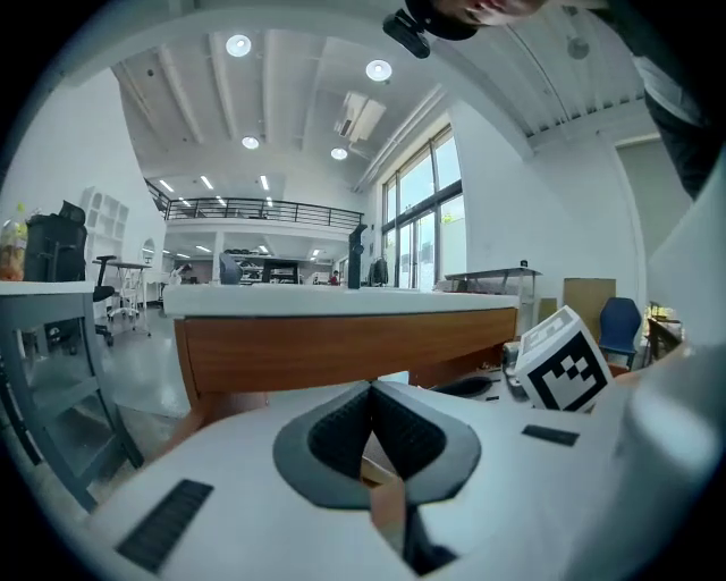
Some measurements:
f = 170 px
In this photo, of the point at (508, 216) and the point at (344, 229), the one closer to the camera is the point at (508, 216).
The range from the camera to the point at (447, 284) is 250 cm.
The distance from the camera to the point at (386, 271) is 505 cm.
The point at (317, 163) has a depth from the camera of 571 cm.
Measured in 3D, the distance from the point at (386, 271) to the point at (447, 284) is 268 cm.
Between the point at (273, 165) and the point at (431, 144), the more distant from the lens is the point at (273, 165).
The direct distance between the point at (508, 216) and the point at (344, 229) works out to 541 cm.
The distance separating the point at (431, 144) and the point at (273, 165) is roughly 563 cm.
